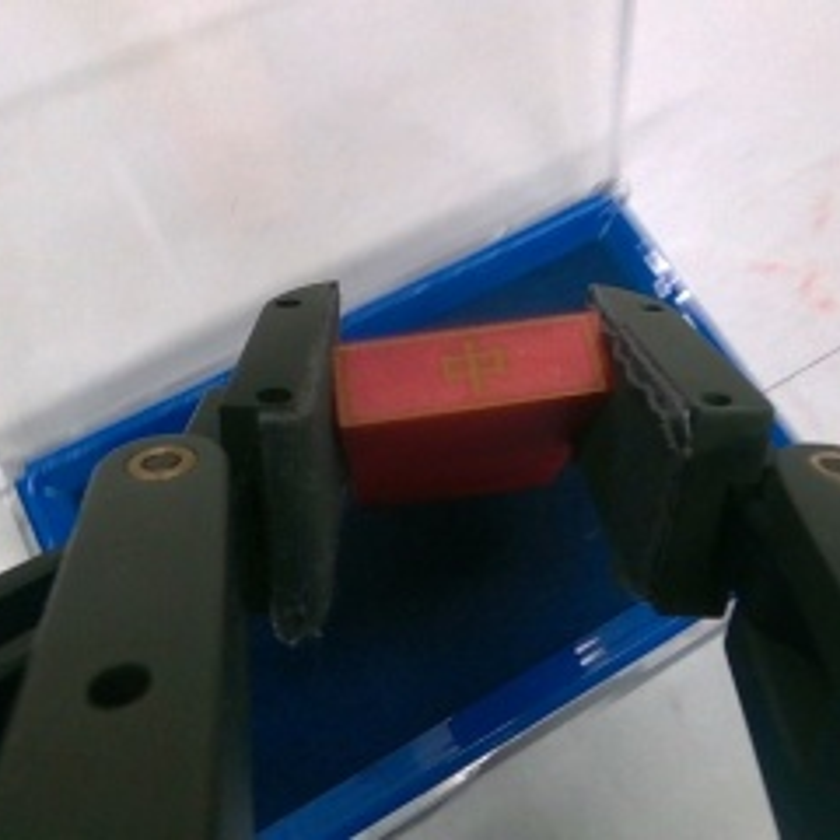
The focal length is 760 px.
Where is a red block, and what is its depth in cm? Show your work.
Pixel: (463, 407)
Endpoints: (342, 427), (602, 392)
Size in pixels = √((602 - 342)² + (427 - 392)²) = 262 px
Actual size ≈ 3.3 cm
Depth = focal length × actual size / size in pixels = 760 × 3.3 / 262 = 9.6 cm
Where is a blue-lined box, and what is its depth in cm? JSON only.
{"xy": [439, 614], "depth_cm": 13.5}
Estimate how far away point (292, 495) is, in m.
0.08
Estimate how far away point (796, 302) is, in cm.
17.5
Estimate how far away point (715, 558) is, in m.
0.09
